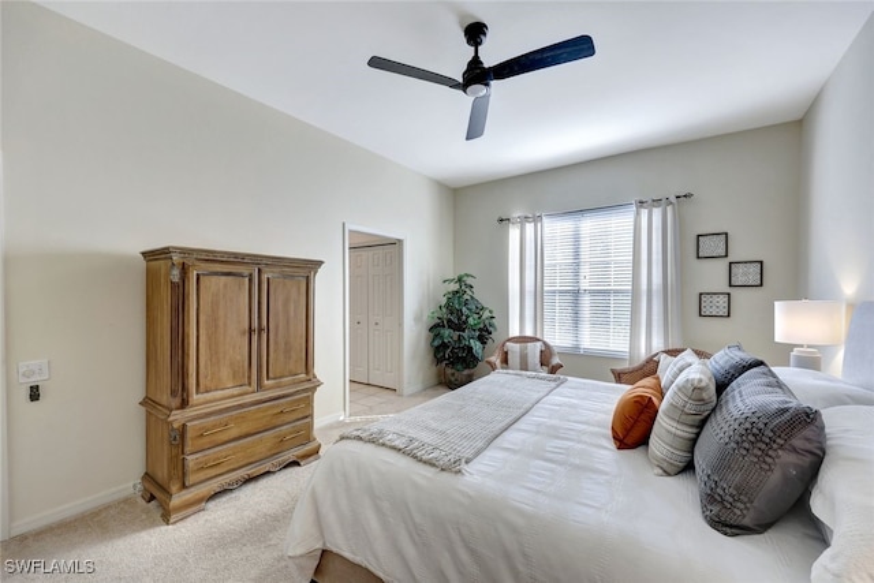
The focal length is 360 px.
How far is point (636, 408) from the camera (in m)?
1.586
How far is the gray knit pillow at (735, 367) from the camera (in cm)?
153.6
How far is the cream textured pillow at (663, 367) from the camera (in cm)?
220.1
